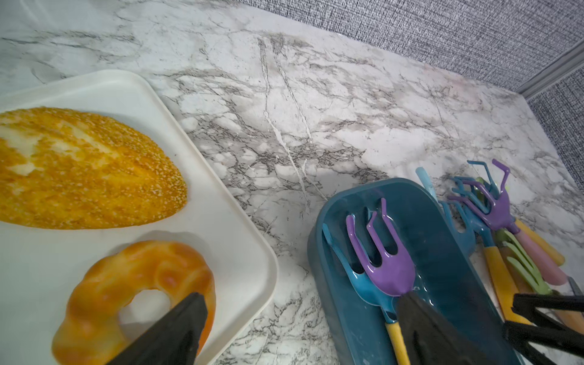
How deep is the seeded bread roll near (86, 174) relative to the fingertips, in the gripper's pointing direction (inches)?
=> 3.1
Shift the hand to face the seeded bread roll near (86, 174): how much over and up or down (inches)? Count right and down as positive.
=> [-6.3, -1.0]
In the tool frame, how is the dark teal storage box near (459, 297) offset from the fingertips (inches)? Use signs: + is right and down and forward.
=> [+6.8, +4.4, +3.3]
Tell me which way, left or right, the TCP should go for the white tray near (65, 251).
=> left
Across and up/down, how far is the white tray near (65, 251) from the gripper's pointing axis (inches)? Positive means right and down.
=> [-7.8, +1.4]
